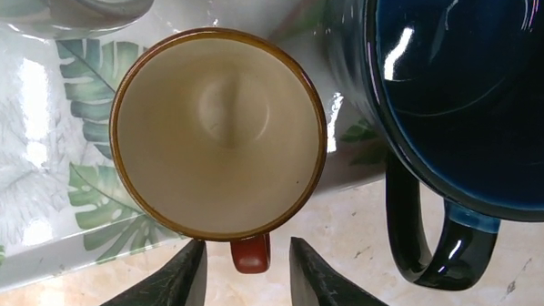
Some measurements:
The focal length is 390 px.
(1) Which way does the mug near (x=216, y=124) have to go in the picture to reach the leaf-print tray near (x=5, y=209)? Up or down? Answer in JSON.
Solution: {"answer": "down"}
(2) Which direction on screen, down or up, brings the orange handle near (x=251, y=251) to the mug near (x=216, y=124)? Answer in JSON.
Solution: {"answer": "up"}
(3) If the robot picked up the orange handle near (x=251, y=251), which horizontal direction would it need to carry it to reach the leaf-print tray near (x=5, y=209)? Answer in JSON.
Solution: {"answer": "left"}
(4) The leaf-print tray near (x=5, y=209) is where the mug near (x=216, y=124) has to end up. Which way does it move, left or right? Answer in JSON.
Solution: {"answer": "left"}
